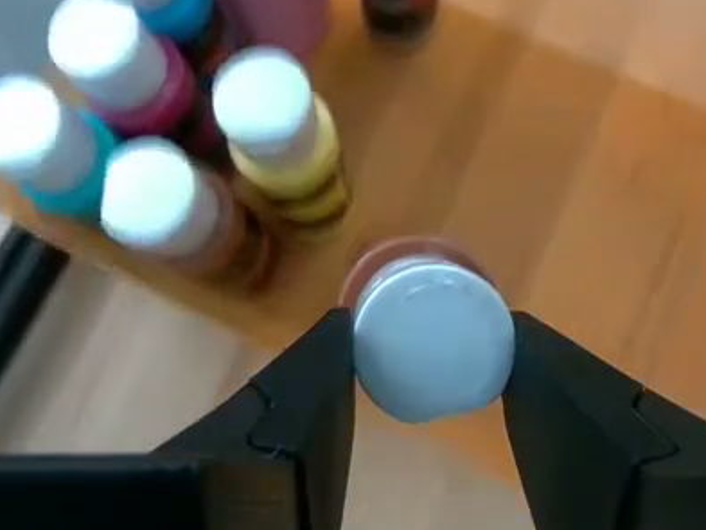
Where along the depth axis is the pale cap at pixel (430, 342), counting from the camera, in centimetres? Write numbers in words. -> Ten centimetres.
I want the one farther from the camera, the surface at (467, 184) or the surface at (600, 448). -> The surface at (467, 184).
Report the depth value at the surface at (286, 51). (Unit: centimetres) Write numbers in words. -> Twenty-six centimetres.
distance from camera to the surface at (220, 313), in centimetres? Write numbers in words. -> Twenty-five centimetres.
Estimate the distance between the camera and the surface at (272, 444). (Unit: centimetres) Write numbers in words. -> Six centimetres.
Compute the depth of the surface at (685, 252) in camera coordinates. (Unit: centimetres) Write numbers in words. -> Twenty-three centimetres.
Tell me if the surface at (536, 344) is beyond 4 centimetres from the camera. -> Yes.
